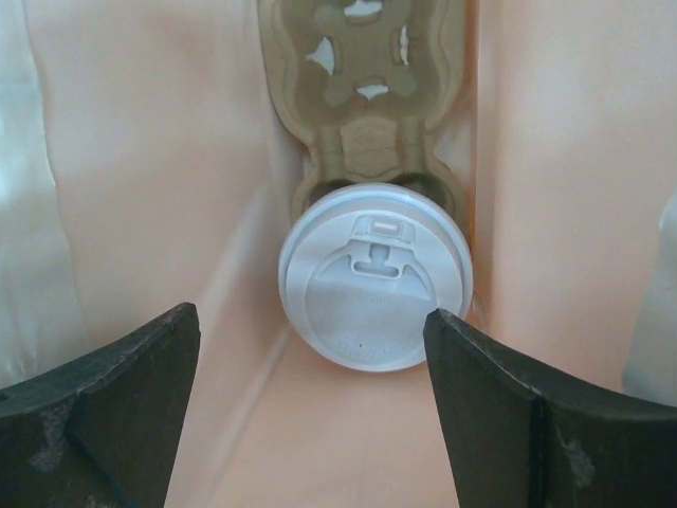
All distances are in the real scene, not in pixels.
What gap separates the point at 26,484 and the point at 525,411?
0.253 feet

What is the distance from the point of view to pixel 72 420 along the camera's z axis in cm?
7.1

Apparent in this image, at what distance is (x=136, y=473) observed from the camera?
0.10 metres

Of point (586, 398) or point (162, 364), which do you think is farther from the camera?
point (162, 364)

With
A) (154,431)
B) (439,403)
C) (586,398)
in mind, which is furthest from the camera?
(439,403)

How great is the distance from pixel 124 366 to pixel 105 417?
0.01 m

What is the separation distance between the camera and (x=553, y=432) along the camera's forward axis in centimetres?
7.0

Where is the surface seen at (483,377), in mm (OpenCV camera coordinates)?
(31, 26, 98)

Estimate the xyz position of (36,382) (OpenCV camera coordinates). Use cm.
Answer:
(-5.6, 2.4, 8.2)

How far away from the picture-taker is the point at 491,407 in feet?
0.31

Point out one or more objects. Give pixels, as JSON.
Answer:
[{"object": "moulded pulp carrier", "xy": [360, 95]}]

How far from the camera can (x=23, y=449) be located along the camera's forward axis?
2.32 inches

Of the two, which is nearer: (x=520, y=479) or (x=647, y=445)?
(x=647, y=445)

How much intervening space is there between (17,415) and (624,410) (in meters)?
0.09

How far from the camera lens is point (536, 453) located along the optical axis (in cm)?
7.5

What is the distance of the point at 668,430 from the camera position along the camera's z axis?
1.88 inches

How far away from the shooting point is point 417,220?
17.6cm

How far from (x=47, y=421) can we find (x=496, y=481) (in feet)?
0.27
